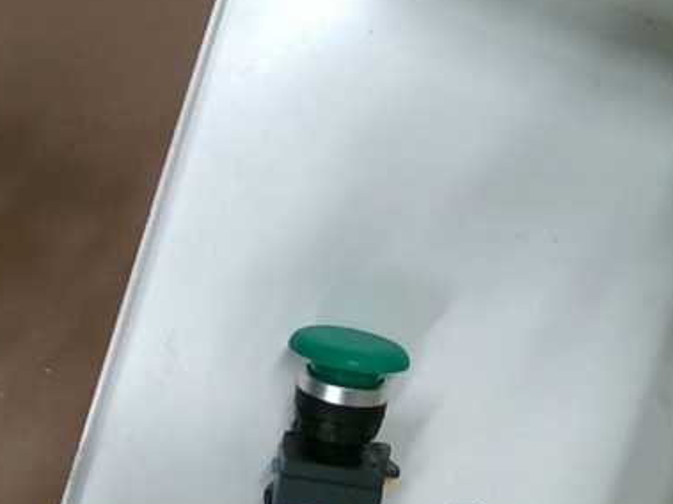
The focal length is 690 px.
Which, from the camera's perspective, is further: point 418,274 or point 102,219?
point 102,219

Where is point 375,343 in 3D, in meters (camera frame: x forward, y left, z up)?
(0.220, -0.012, -0.029)

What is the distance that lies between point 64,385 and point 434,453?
6.98 inches

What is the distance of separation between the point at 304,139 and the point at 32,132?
0.146 meters

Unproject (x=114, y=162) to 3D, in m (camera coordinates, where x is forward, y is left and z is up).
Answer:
(0.308, 0.101, 0.041)

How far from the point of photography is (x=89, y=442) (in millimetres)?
230

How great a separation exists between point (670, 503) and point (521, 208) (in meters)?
0.119

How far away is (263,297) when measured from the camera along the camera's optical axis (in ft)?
0.770

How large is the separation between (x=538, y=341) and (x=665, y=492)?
72mm

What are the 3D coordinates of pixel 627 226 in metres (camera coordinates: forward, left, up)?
(0.242, -0.100, 0.009)

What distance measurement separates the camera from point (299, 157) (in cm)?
23.3

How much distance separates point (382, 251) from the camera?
237 mm

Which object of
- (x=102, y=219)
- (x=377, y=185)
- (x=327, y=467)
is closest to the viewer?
(x=327, y=467)

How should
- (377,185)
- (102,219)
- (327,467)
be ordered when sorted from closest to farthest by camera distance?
(327,467) < (377,185) < (102,219)

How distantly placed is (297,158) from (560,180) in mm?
90

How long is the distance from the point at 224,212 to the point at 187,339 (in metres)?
0.046

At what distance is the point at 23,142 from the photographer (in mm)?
304

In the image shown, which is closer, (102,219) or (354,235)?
(354,235)

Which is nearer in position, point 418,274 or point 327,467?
point 327,467

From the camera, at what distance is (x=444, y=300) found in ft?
0.787

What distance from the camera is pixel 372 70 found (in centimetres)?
23.3

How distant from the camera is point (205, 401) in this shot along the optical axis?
0.235 meters

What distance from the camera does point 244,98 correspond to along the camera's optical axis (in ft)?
0.753
